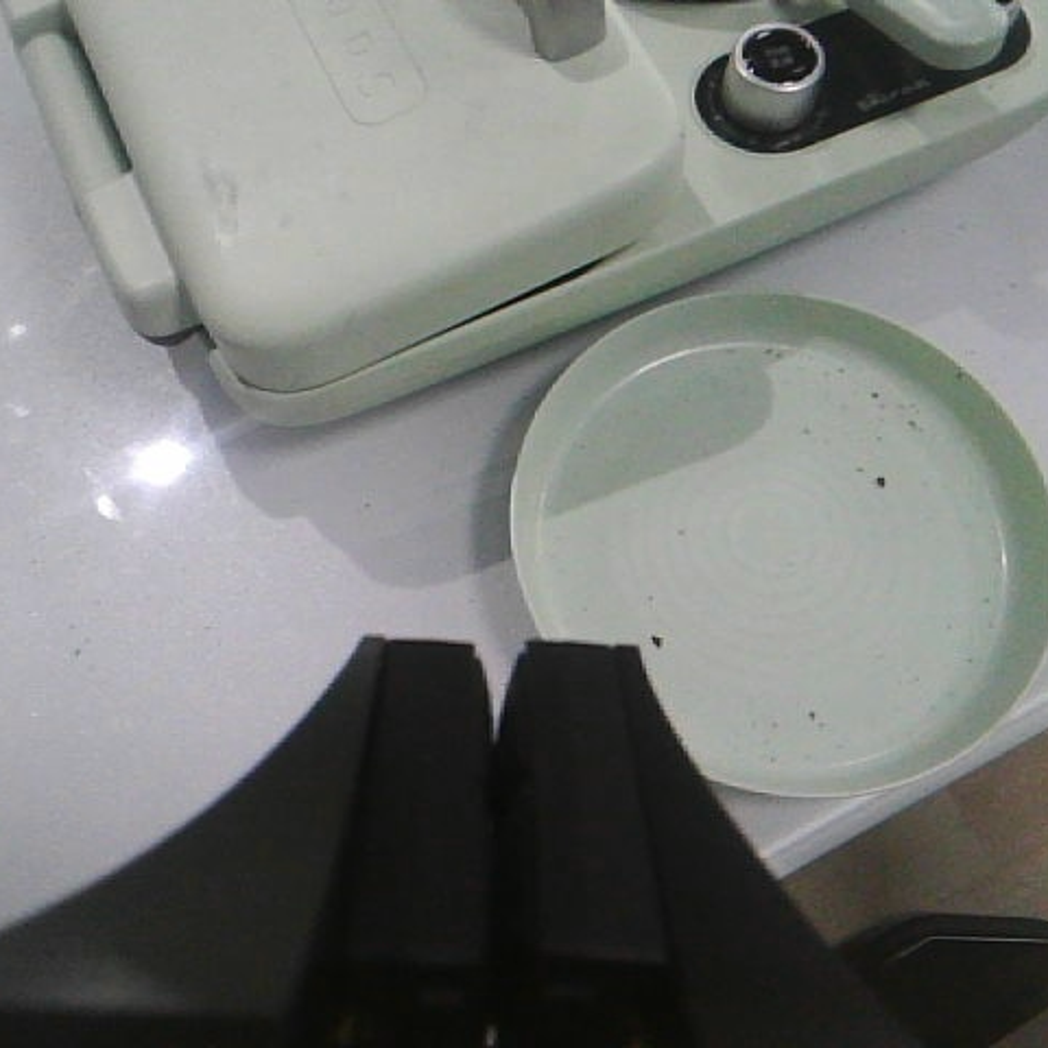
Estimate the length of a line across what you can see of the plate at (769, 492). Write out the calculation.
Actual size ≈ 18.2 cm
Edge pixels: (583, 357), (1001, 714)
Size in pixels = √((1001 - 583)² + (714 - 357)²) = 550 px
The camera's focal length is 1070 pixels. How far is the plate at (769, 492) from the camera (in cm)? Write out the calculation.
Distance from the camera = focal length · actual size / size in pixels = 1070 · 18.2 / 550 = 35.4 cm
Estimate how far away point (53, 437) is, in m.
0.406
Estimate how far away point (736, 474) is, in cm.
39.0
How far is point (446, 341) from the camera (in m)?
0.353
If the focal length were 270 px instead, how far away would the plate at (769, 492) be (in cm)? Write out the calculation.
Distance from the camera = focal length · actual size / size in pixels = 270 · 18.2 / 550 = 8.9 cm
